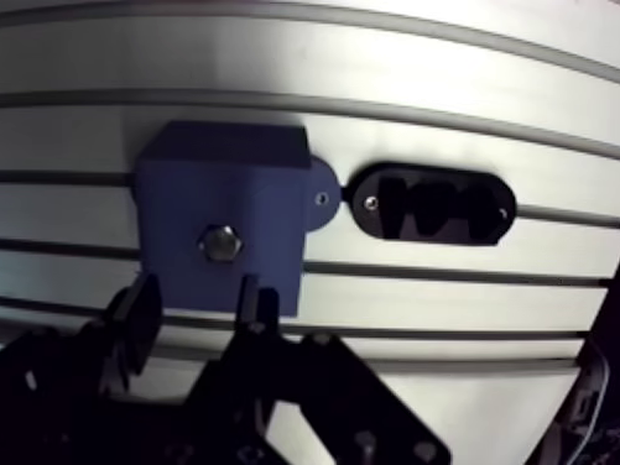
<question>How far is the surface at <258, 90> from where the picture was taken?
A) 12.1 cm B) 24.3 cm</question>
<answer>B</answer>
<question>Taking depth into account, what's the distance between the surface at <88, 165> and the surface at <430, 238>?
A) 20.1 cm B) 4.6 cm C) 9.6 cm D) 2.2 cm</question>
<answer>A</answer>
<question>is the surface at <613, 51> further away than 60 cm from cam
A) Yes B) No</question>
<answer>B</answer>
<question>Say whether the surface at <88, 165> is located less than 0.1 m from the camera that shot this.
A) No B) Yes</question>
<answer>A</answer>
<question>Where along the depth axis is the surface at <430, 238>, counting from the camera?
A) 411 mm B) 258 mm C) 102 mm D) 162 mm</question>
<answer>B</answer>
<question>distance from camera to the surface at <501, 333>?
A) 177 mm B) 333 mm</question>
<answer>B</answer>
